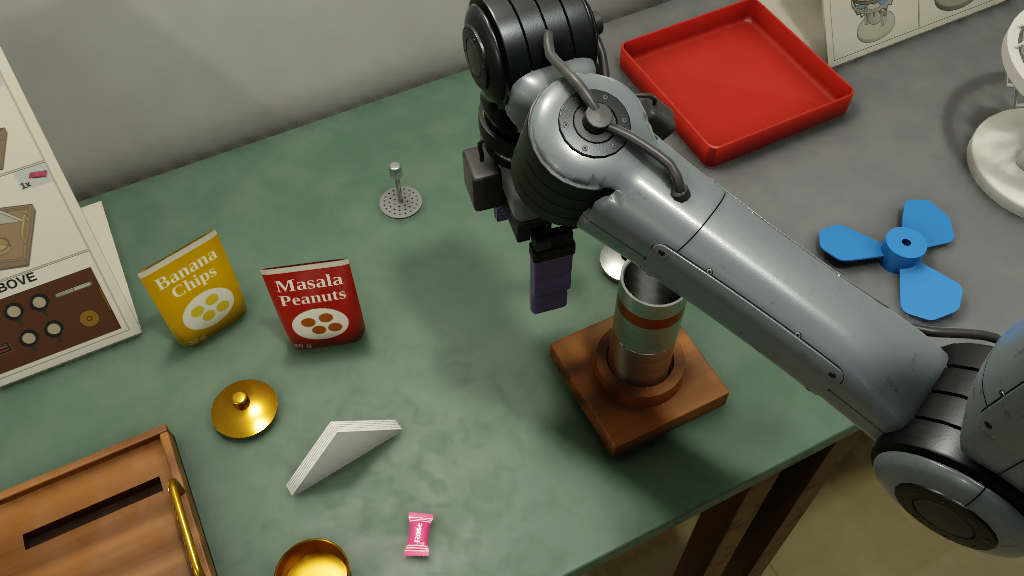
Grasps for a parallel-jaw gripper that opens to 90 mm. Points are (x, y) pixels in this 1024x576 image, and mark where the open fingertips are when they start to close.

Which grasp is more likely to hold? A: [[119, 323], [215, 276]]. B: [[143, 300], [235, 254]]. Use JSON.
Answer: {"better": "B", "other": "slips"}

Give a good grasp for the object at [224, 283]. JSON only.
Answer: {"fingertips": [[145, 299], [231, 250]]}

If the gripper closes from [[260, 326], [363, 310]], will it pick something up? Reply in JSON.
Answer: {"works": false, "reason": "misses"}

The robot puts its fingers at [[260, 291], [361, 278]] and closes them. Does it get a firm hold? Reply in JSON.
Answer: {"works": true}

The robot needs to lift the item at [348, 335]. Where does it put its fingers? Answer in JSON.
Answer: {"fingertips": [[260, 295], [361, 277]]}

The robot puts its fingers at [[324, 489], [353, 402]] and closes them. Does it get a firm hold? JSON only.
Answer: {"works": true}

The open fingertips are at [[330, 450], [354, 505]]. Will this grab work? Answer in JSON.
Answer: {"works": false, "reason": "finger_hits_object"}

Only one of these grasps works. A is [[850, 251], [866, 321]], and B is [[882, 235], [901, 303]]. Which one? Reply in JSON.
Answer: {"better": "B", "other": "finger_hits_object"}

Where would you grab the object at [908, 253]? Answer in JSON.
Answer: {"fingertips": [[883, 230], [893, 297]]}

